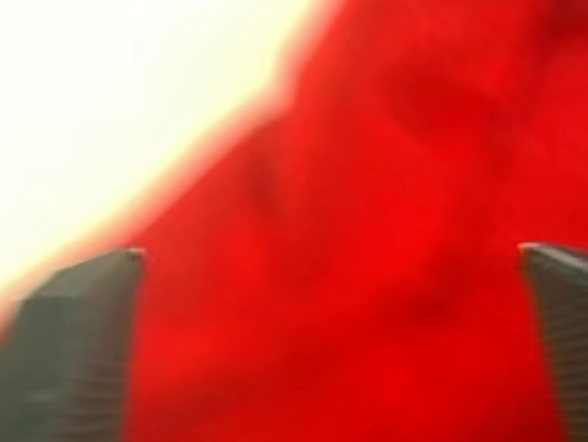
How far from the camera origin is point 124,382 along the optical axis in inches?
3.36

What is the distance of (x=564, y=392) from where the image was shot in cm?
9.4

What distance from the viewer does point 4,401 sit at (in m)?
0.064

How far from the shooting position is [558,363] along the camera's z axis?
0.316ft

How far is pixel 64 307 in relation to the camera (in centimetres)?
7.5

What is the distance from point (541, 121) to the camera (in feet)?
0.933

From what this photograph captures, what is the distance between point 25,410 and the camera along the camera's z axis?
0.062 metres
